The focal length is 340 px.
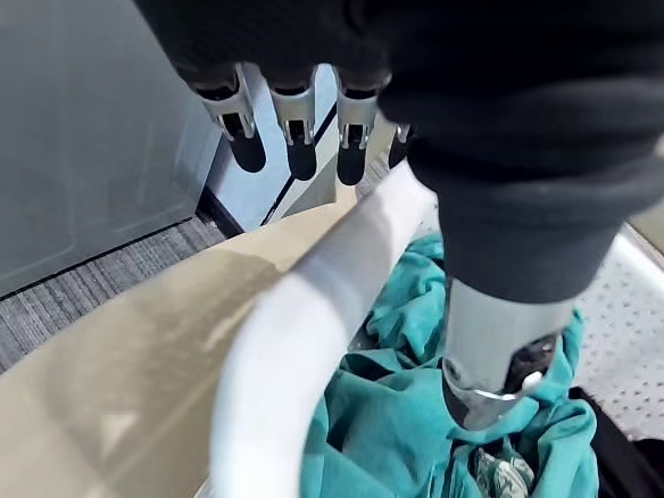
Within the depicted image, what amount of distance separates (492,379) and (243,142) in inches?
4.28

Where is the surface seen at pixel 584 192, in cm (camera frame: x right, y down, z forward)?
(2.8, -0.6, 3.7)

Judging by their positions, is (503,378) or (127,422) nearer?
(503,378)

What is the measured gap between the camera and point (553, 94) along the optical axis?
3.0 centimetres

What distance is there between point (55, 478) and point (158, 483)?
0.106 ft

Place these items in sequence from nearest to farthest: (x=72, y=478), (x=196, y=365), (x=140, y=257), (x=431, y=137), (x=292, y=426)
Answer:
(x=431, y=137) → (x=292, y=426) → (x=72, y=478) → (x=196, y=365) → (x=140, y=257)

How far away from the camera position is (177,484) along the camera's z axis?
11.7cm

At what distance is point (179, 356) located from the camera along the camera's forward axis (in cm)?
11.9

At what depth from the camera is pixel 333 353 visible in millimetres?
78

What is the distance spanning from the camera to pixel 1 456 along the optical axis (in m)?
0.126

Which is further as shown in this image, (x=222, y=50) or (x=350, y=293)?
(x=350, y=293)

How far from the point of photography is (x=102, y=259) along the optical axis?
2.273ft

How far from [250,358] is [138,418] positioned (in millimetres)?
62

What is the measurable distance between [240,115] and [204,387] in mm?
90

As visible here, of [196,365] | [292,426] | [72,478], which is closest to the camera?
[292,426]

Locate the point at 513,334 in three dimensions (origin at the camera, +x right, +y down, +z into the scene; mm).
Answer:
(29, 14, 54)

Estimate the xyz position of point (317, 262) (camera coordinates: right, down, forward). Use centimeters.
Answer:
(-0.4, 0.3, 8.4)

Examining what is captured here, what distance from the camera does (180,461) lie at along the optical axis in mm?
116

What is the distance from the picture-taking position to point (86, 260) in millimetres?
662

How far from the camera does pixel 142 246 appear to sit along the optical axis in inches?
29.36

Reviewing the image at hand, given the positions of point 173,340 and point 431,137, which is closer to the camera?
point 431,137
